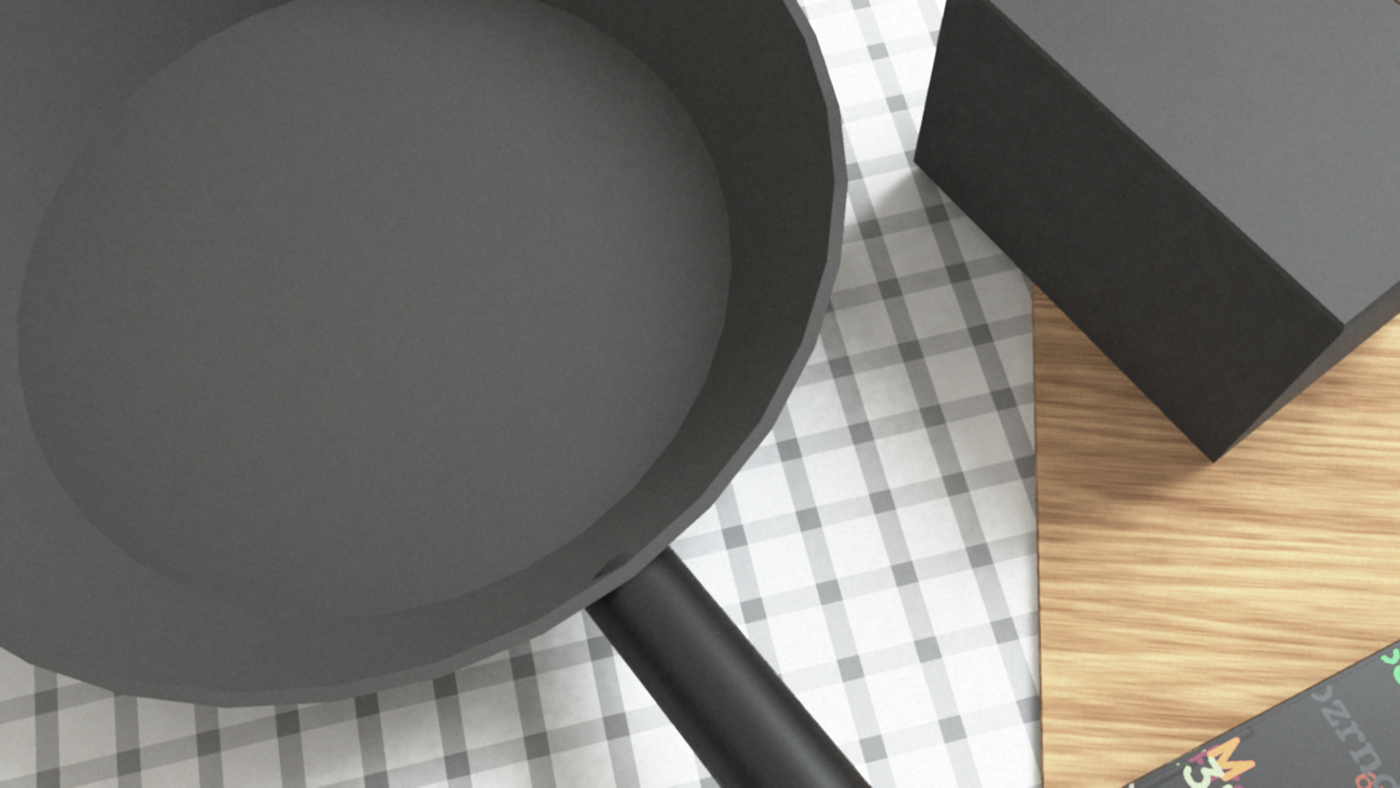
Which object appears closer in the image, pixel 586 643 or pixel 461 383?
pixel 586 643

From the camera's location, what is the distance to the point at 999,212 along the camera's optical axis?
30.9 cm

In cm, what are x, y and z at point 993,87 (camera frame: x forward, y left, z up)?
(27.8, -6.5, 6.8)

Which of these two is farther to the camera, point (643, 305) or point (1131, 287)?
point (643, 305)

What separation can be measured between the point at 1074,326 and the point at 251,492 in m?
0.206

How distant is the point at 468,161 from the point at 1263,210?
0.198 meters

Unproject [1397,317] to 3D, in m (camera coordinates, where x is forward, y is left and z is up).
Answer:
(0.309, -0.172, 0.019)

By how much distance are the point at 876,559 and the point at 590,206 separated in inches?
4.66

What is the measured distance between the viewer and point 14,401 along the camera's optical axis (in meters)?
0.312

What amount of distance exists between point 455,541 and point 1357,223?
203 mm

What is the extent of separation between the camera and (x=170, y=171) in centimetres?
34.0

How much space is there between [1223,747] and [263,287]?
9.91 inches

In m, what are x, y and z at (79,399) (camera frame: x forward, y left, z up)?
(0.314, 0.156, -0.001)

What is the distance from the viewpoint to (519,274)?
0.322 metres

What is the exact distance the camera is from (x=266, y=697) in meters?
0.242

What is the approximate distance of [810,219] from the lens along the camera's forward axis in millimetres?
287

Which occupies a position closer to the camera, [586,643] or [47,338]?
[586,643]

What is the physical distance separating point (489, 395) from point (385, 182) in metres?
0.070

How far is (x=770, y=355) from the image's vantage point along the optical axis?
279 mm

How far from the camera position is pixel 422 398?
31.0 centimetres

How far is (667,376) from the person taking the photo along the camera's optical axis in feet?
1.015
